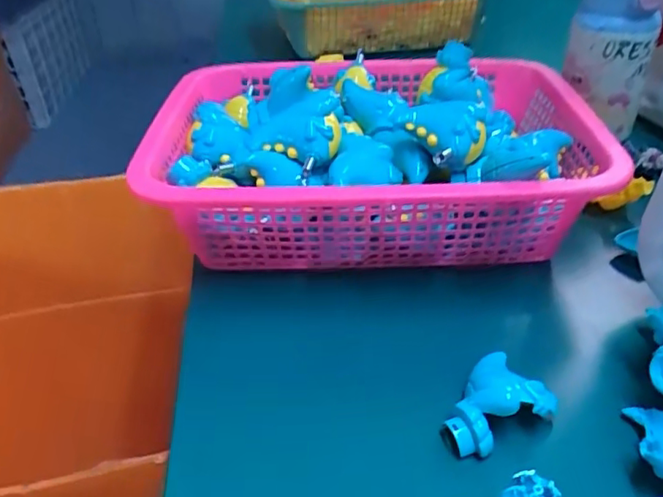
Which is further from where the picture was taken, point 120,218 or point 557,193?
point 120,218

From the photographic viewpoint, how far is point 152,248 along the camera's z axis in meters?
0.77

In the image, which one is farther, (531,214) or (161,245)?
(161,245)

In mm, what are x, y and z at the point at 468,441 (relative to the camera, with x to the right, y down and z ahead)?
(75, 106, 316)

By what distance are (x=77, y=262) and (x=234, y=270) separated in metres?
0.42

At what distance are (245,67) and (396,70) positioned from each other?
0.15 m

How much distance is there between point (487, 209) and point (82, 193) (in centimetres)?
52.0

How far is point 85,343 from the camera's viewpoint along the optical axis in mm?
861

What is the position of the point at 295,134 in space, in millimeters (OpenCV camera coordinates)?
(-26, -82, 422)

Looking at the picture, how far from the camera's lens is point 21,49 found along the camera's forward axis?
2.32m

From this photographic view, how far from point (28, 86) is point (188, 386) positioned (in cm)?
220.2

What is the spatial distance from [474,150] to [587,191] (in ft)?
0.26

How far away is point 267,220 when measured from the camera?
1.321 feet

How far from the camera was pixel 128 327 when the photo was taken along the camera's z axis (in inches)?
33.33

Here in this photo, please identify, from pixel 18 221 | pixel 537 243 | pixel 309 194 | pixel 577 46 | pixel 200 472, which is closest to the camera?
pixel 309 194

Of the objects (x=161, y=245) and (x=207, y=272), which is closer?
(x=207, y=272)

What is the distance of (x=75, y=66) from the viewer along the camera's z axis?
2.60 metres

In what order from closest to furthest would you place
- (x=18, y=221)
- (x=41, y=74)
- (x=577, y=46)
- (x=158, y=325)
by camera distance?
(x=577, y=46) → (x=18, y=221) → (x=158, y=325) → (x=41, y=74)

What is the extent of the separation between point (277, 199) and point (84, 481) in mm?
227

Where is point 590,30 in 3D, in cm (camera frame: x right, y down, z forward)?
(25.2, -21.2, 55.4)

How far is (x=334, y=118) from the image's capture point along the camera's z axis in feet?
1.42

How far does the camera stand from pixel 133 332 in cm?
85.1

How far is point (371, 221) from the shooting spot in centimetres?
40.7
